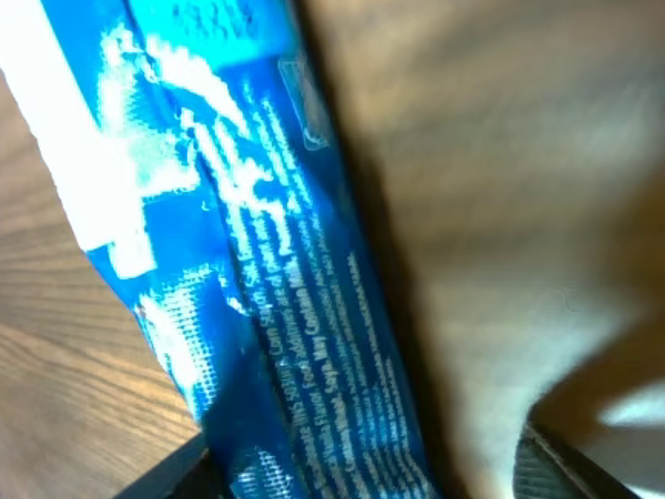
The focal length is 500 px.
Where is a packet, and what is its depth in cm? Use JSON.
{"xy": [160, 80], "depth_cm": 7.0}
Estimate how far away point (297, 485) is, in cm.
8.4
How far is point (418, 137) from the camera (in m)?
0.090
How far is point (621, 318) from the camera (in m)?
0.083
